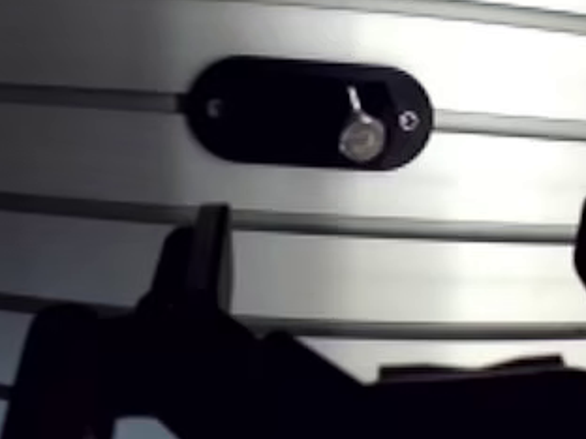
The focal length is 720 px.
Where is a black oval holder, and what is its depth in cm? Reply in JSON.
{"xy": [278, 113], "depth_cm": 30.1}
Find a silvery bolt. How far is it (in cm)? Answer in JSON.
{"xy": [359, 136], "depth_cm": 26.3}
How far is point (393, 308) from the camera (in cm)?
32.5
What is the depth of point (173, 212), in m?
0.322
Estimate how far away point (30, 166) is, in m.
0.313
